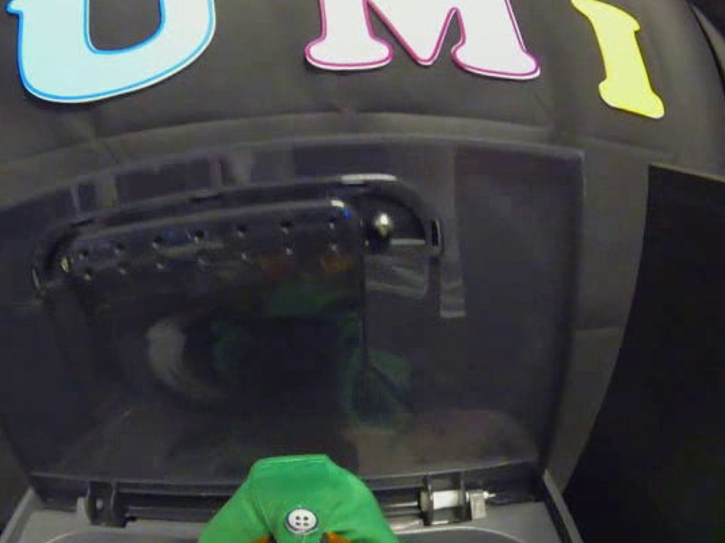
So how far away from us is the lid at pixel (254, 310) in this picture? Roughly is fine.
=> About 197 millimeters.
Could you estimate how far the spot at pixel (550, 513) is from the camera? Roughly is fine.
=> About 211 millimeters.
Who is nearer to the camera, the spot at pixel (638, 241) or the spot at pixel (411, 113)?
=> The spot at pixel (411, 113).
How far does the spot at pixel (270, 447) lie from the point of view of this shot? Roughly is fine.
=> About 224 millimeters.
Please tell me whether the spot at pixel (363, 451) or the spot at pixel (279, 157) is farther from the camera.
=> The spot at pixel (363, 451).
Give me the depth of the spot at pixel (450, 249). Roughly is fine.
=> About 201 millimeters.
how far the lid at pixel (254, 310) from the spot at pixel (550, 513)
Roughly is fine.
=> About 219 millimeters.
